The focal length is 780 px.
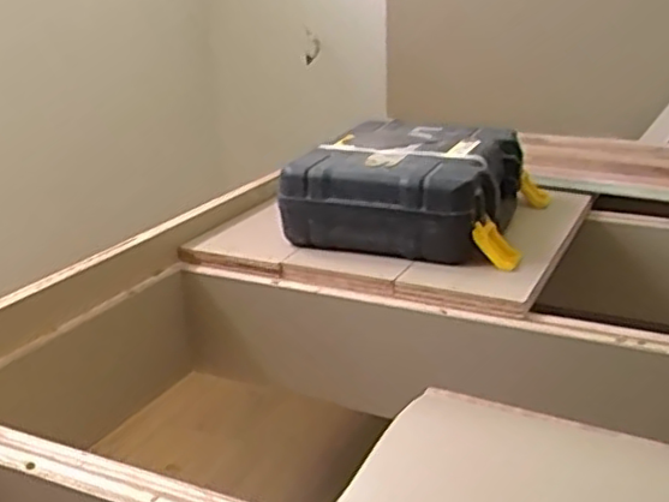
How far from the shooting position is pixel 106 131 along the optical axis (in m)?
2.162

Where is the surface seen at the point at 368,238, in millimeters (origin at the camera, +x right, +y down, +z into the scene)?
(40, -15, 936)

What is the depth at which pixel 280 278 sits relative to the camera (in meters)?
0.945

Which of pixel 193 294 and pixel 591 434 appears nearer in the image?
pixel 591 434

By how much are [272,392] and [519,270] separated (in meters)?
0.644

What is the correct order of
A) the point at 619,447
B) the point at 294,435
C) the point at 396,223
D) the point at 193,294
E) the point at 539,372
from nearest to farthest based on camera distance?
the point at 619,447
the point at 539,372
the point at 396,223
the point at 193,294
the point at 294,435

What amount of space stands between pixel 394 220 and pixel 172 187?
1.335 metres

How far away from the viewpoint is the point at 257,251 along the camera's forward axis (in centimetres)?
104.4

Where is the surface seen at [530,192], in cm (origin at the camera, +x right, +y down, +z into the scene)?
(28.3, -8.4, 112.5)

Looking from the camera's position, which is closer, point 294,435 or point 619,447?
point 619,447

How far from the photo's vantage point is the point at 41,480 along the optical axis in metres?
0.590

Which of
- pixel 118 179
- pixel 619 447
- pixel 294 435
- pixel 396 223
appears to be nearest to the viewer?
pixel 619 447

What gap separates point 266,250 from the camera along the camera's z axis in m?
1.037

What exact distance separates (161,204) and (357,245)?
131.6 centimetres

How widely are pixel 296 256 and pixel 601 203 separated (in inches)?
19.81

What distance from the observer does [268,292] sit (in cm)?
96.0

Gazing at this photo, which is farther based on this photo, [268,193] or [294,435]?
[294,435]

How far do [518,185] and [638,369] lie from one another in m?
0.387

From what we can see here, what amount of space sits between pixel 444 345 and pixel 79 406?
529mm

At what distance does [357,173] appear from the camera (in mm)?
954

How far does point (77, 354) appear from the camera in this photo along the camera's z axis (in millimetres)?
1063

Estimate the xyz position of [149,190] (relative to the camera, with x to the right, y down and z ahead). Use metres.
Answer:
(-0.513, -0.168, 2.163)

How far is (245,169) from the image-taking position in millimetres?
2001
